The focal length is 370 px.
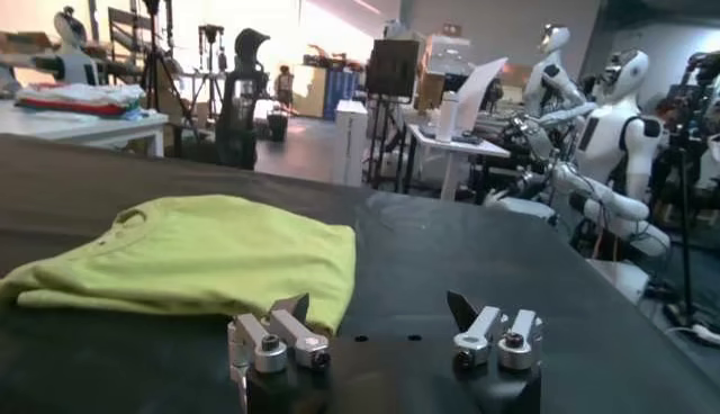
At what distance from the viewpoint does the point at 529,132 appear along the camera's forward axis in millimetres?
2592

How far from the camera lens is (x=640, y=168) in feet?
5.206

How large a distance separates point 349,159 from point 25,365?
1.188 m

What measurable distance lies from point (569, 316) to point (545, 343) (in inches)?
2.94

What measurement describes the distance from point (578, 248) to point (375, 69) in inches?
62.82

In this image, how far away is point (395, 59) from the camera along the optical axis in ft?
7.389

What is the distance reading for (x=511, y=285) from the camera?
0.463 m

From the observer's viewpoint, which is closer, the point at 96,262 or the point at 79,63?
the point at 96,262

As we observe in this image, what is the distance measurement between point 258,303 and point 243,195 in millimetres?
352

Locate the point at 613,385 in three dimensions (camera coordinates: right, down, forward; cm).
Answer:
(21.9, 14.9, 31.8)

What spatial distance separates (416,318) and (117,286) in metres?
0.279

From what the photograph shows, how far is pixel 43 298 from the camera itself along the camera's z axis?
31.2 centimetres

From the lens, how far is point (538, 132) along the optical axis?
8.529 ft

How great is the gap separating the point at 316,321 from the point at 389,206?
0.388 meters

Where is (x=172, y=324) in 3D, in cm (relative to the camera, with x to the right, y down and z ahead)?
(-16.6, 9.8, 32.3)

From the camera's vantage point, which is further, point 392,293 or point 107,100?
point 107,100

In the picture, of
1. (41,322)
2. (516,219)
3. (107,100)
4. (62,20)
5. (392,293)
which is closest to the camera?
(41,322)

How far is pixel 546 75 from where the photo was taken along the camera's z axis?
260.2 cm

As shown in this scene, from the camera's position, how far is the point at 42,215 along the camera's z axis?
1.573 feet

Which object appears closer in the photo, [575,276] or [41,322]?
[41,322]

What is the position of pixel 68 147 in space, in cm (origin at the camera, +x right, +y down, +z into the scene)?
(-61.9, -13.7, 77.1)

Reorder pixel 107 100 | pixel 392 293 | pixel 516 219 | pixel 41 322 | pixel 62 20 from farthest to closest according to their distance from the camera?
pixel 62 20 > pixel 107 100 > pixel 516 219 > pixel 392 293 > pixel 41 322

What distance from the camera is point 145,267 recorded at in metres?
0.357
